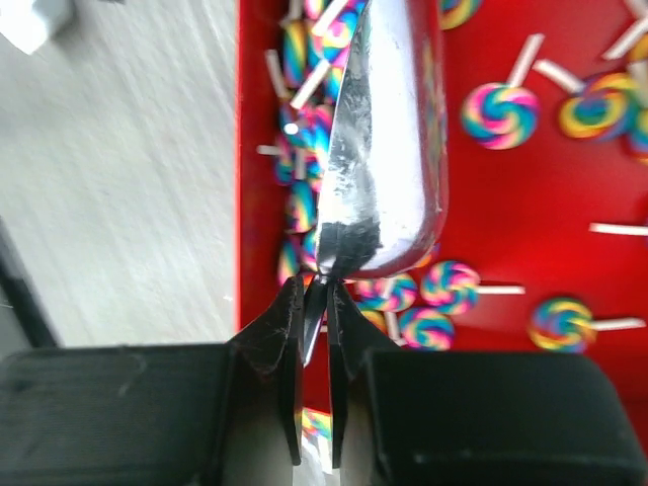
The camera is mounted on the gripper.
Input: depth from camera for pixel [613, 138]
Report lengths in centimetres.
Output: 15.2
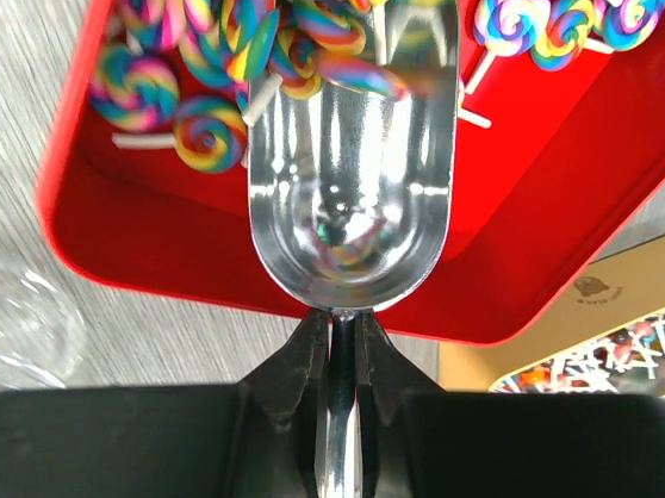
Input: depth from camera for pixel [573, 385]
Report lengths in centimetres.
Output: 33.2
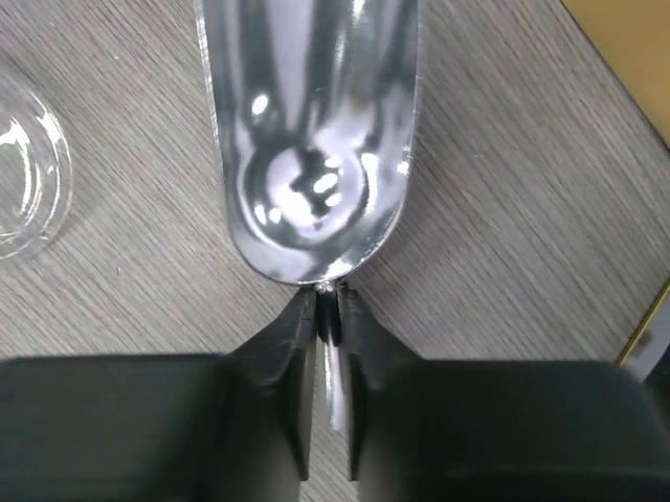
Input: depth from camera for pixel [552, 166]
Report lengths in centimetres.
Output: 15.6
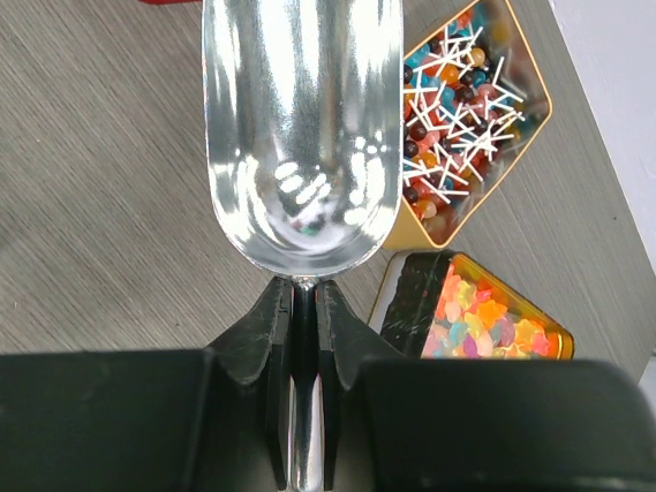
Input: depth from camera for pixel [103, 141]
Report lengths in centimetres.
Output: 22.9
